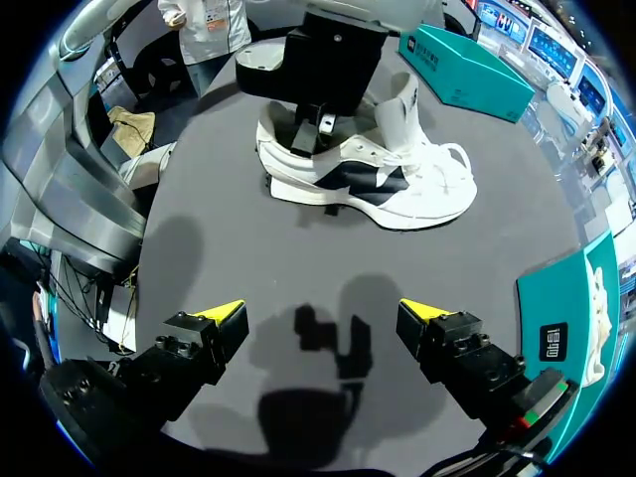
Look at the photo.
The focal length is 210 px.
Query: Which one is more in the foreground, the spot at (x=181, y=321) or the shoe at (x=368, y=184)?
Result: The spot at (x=181, y=321).
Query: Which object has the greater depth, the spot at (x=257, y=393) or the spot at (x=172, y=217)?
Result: The spot at (x=172, y=217).
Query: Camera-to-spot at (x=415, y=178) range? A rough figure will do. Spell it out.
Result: Two hundred thirty-six millimetres.
